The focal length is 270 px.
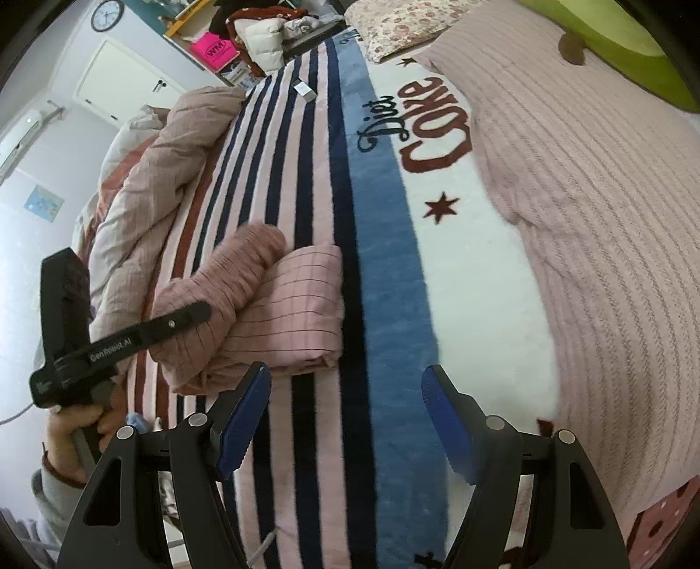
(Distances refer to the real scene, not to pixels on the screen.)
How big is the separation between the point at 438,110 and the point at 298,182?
244 millimetres

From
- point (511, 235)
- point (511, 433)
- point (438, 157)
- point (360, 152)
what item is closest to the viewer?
point (511, 433)

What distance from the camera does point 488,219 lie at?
8.86 inches

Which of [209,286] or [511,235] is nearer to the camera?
[511,235]

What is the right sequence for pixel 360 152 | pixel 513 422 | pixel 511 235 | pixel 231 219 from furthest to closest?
pixel 231 219 > pixel 360 152 > pixel 511 235 > pixel 513 422

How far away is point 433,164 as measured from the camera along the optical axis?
10.90 inches

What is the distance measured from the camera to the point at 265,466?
0.27 meters

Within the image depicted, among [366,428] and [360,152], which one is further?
[360,152]

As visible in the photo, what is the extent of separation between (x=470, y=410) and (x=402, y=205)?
252 millimetres

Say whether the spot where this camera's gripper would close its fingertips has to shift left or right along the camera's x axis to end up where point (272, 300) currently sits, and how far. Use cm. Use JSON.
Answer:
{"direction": "left", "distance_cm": 7.2}

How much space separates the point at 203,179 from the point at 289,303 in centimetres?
63.8

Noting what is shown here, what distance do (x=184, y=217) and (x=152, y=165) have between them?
0.19m

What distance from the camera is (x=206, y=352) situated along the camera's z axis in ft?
0.77

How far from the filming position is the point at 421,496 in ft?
0.60

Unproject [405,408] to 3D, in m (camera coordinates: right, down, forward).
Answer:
(0.055, 0.097, 0.220)

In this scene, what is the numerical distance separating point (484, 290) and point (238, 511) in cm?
40.5

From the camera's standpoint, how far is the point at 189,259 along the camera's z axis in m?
0.52

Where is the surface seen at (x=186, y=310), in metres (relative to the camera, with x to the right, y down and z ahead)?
(-0.132, 0.010, 0.200)

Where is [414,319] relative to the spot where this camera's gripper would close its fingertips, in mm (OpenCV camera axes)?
(64, -17, 113)

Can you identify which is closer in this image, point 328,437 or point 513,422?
point 513,422

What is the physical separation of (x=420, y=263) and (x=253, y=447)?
290 mm

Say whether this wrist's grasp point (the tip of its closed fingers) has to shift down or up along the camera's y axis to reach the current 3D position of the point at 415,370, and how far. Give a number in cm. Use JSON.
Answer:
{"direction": "down", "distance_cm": 2.7}

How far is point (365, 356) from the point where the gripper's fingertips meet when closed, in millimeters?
129

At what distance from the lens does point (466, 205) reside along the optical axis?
0.796 ft

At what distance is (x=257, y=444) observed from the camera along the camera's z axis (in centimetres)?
28.4

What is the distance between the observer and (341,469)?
22.7cm

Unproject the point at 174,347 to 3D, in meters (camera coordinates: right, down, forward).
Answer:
(-0.156, 0.046, 0.211)
